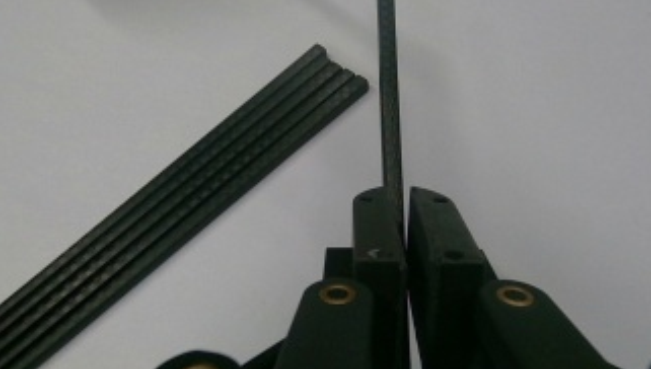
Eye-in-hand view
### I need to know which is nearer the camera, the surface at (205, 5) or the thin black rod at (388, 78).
It's the thin black rod at (388, 78).

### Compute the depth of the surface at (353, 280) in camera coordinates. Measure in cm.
Close to 7 centimetres.

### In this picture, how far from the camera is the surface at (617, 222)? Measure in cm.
The surface at (617, 222) sits about 14 centimetres away.

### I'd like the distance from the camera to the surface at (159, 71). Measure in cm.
Estimated at 21 centimetres.

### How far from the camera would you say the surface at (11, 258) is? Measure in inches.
Roughly 7 inches.

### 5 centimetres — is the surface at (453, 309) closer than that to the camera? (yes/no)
no

